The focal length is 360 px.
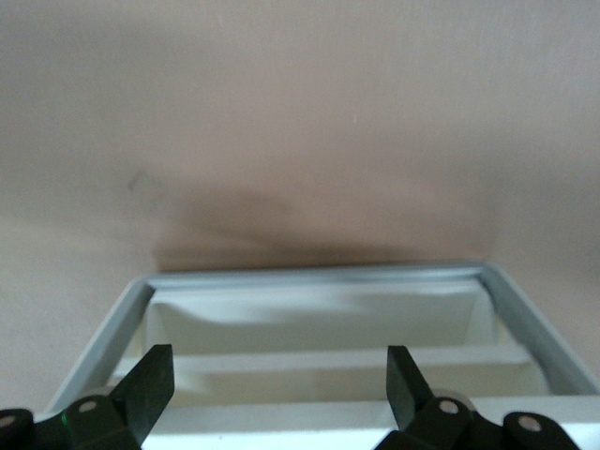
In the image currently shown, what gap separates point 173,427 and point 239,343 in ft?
0.47

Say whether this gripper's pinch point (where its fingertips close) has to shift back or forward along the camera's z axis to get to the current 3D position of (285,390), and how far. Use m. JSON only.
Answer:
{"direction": "forward", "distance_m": 0.056}

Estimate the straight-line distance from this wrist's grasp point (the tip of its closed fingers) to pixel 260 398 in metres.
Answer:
0.08

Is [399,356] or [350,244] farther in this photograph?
[350,244]

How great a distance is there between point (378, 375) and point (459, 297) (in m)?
0.10

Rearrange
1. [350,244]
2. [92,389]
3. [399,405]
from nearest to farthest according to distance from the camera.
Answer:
[399,405], [92,389], [350,244]

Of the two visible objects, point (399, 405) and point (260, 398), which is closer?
point (399, 405)

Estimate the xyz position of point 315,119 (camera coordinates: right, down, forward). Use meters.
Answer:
(0.008, -0.070, 0.232)

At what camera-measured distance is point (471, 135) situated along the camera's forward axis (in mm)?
235

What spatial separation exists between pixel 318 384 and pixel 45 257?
237mm

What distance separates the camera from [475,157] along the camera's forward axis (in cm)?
24.2

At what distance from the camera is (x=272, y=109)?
0.750ft

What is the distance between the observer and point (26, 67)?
21.9 centimetres

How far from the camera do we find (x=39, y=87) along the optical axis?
8.84 inches

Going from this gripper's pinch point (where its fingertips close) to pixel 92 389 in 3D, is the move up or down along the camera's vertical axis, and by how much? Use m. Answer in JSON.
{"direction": "down", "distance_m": 0.026}

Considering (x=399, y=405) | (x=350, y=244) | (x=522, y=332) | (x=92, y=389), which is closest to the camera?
(x=399, y=405)

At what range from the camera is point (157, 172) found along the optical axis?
251mm

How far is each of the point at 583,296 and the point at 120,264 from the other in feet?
1.25

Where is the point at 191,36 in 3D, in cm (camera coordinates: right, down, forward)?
(-6.4, -11.2, 20.9)

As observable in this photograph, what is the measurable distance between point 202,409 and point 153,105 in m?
0.18

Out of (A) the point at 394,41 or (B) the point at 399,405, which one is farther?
(A) the point at 394,41

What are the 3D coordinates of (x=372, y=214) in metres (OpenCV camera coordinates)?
(0.051, -0.011, 0.265)

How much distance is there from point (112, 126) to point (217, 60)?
83 mm

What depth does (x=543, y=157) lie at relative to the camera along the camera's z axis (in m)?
0.24

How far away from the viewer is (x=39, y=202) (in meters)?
0.26

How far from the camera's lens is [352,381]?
0.22 metres

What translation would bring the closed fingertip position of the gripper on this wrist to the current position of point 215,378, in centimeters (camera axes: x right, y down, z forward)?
(-4.2, 2.7, 5.2)
